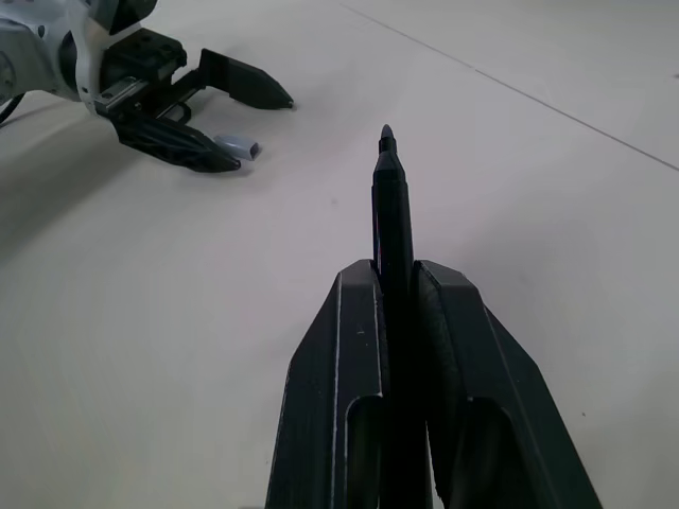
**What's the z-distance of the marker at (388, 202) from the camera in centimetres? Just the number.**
9.7

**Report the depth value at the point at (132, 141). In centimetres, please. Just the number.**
27.2

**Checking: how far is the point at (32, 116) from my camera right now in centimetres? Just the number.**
34.0

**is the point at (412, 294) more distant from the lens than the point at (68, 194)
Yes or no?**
no

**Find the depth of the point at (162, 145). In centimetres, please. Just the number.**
26.0

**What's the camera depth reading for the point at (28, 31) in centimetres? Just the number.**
25.2

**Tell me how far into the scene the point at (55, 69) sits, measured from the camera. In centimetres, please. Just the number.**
26.4

